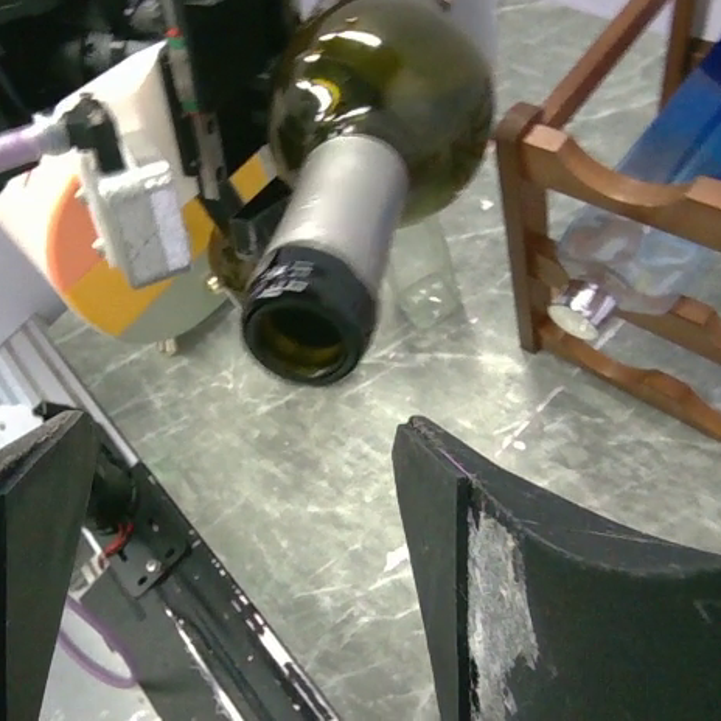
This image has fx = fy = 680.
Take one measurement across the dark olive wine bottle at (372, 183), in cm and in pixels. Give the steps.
True size ≈ 5.6 cm
Edges: (279, 171), (457, 194)
Size in pixels = √((457 − 279)² + (194 − 171)²) = 179 px
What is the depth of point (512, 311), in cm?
62.2
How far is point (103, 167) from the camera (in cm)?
20.9
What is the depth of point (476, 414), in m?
0.59
